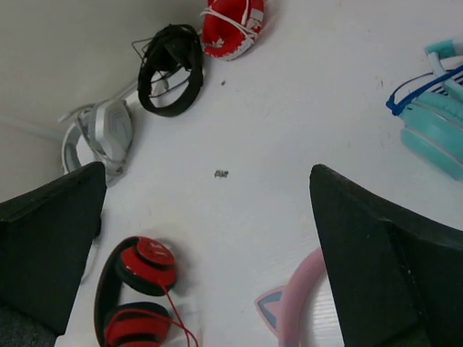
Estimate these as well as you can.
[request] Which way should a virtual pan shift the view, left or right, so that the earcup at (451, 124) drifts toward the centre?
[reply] right
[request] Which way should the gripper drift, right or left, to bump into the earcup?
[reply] right
